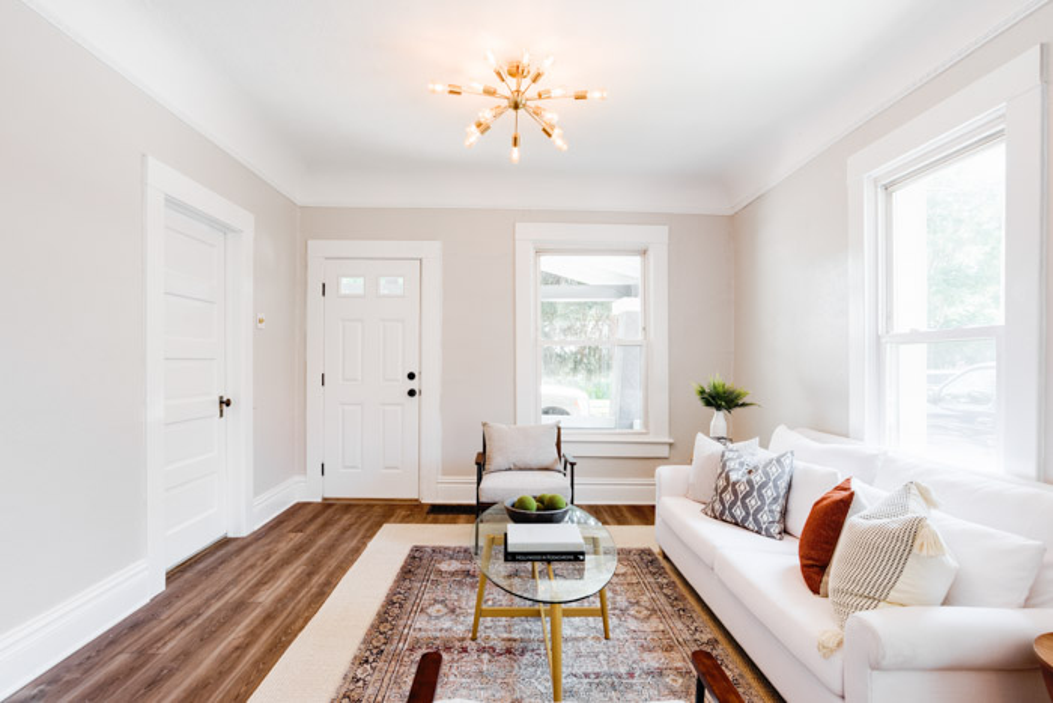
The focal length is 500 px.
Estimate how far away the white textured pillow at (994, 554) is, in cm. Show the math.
Endpoints: (933, 511), (1023, 606)
Real size: about 37.2 cm
Size in pixels = sqrt((1023 - 933)^2 + (606 - 511)^2) = 131 px
Distance from the camera = focal length * real size / size in pixels = 500 * 37.2 / 131 = 142.0 cm
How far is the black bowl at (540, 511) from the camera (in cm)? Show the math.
Endpoints: (504, 509), (567, 515)
Real size: about 29.4 cm
Size in pixels = sqrt((567 - 504)^2 + (515 - 509)^2) = 63 px
Distance from the camera = focal length * real size / size in pixels = 500 * 29.4 / 63 = 233.3 cm
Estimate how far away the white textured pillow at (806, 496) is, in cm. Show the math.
Endpoints: (820, 465), (794, 537)
Real size: about 34.9 cm
Size in pixels = sqrt((820 - 794)^2 + (537 - 465)^2) = 77 px
Distance from the camera = focal length * real size / size in pixels = 500 * 34.9 / 77 = 226.6 cm
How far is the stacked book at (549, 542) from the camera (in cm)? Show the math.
Endpoints: (504, 542), (585, 542)
Real size: about 32.6 cm
Size in pixels = 585 - 504 = 81 px
Distance from the camera = focal length * real size / size in pixels = 500 * 32.6 / 81 = 201.2 cm
